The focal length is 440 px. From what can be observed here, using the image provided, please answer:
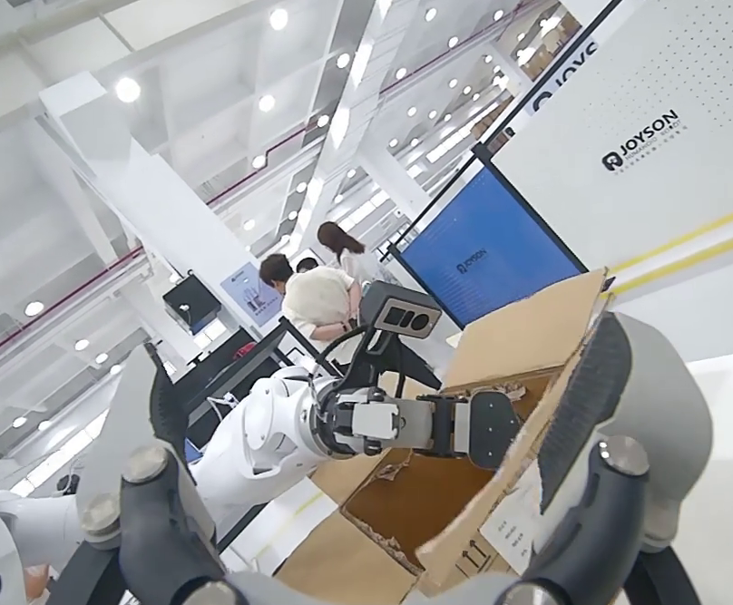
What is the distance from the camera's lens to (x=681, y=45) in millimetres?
1621

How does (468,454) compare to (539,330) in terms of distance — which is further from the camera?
(539,330)

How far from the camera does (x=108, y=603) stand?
7.5 centimetres

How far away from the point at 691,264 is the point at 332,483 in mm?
2239

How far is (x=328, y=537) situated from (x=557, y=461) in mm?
518

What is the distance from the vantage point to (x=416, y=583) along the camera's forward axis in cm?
32.2

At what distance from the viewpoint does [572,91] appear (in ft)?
6.703

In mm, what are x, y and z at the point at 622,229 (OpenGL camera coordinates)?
(1474, 405, -2385)

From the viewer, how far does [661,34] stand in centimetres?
164.7

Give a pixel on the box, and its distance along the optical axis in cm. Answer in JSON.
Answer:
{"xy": [406, 502], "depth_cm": 61.8}

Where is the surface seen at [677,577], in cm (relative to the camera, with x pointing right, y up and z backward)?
(5.4, -4.8, -7.1)

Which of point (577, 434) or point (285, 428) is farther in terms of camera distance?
point (285, 428)

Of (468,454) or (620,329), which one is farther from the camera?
(468,454)

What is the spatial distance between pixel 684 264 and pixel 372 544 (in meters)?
2.366

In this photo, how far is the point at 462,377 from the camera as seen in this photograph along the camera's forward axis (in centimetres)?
64.3

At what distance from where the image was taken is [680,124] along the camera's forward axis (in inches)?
71.48

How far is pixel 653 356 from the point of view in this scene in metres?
0.078

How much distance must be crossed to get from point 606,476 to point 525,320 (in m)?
0.514
